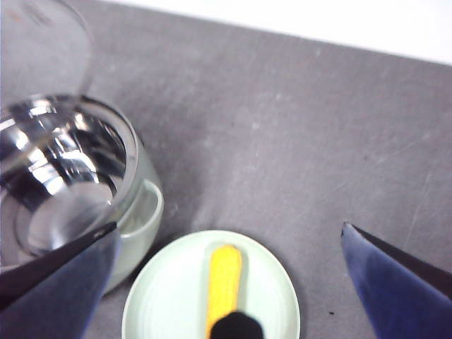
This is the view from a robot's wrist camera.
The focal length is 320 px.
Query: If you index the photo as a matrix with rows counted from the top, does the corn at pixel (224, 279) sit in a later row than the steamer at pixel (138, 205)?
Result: Yes
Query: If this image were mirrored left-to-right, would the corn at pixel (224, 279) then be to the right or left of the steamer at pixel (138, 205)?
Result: Left
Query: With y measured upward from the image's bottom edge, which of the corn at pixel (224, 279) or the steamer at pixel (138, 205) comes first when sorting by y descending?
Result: The steamer
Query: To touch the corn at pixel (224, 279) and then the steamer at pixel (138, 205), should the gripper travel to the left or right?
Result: Left
